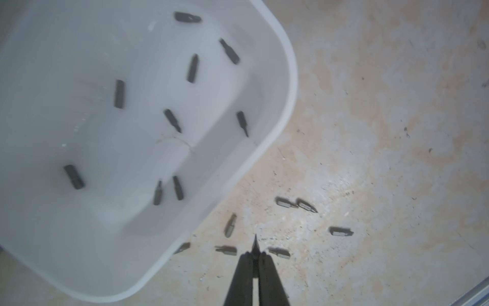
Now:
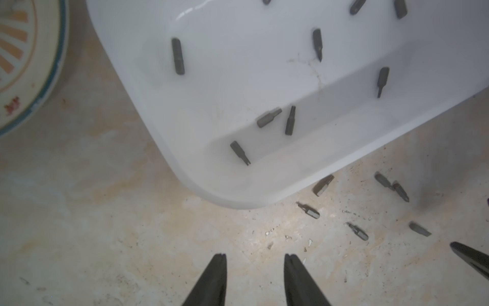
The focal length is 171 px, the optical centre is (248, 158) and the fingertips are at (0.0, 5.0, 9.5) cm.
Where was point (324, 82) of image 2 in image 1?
[192, 145]
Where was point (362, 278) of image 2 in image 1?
[303, 289]
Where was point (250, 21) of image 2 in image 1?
[115, 126]
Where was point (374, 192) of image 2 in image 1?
[281, 214]
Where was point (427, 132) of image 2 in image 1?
[310, 143]
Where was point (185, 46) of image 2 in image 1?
[78, 166]
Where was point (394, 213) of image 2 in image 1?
[309, 225]
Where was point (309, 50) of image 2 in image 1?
[169, 127]
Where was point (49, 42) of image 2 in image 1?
out of view
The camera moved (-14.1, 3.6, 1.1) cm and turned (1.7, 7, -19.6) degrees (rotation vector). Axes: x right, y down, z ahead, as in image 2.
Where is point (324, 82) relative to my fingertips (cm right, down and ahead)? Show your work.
In image 1: (192, 145)
Lens distortion: small
Without the rotation = (192, 145) rotated by (-1.7, -7, 19.6) degrees = (176, 127)
Disparity in x = 176 − 324 = -148 px
Pixels from centre = 176 − 248 = -72 px
Depth = (focal length × move right − pixels from centre × move ahead) / disparity = (171 × (-14.1) − (-72) × 1.1) / (-148) = (-2411.1 − (-79.2)) / (-148) = -2331.9 / (-148) = 15.8 cm
Right of the camera ≈ 7.0 cm
Down from the camera ≈ -6.5 cm
From the fingertips = (right, down, depth) − fingertips = (7.0, -6.5, 15.8) − (0.0, 5.0, 9.5) = (7.0, -11.5, 6.3) cm
Would closing now pinch that exact spot? no
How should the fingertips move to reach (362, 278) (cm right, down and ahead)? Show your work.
In image 1: (303, 289)
Lens distortion: small
Without the rotation = (303, 289) rotated by (-1.7, -7, 19.6) degrees = (234, 303)
Disparity in x = 234 − 362 = -128 px
Pixels from centre = 234 − 248 = -14 px
Depth = (focal length × move right − pixels from centre × move ahead) / disparity = (171 × (-14.1) − (-14) × 1.1) / (-128) = (-2411.1 − (-15.4)) / (-128) = -2395.7 / (-128) = 18.7 cm
Right of the camera ≈ 12.5 cm
Down from the camera ≈ 12.2 cm
From the fingertips = (right, down, depth) − fingertips = (12.5, 12.2, 18.7) − (0.0, 5.0, 9.5) = (12.5, 7.2, 9.2) cm
Would closing now pinch that exact spot? no
